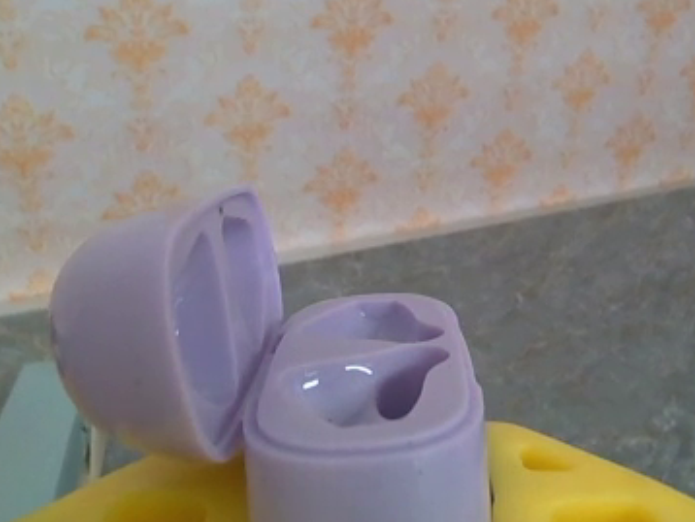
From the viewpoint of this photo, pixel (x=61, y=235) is 506mm away.
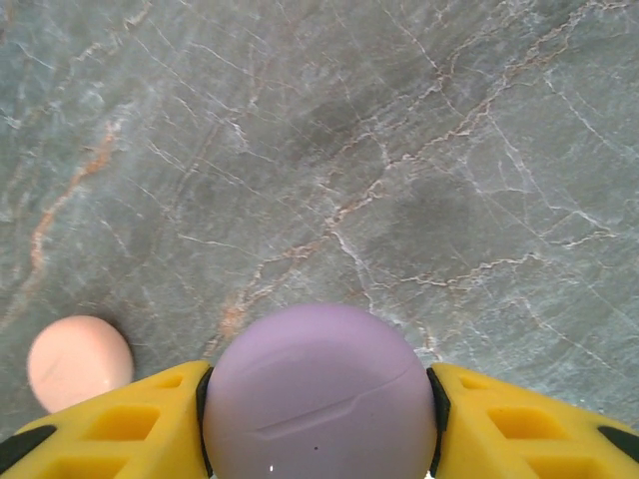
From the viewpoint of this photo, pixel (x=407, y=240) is 150mm away.
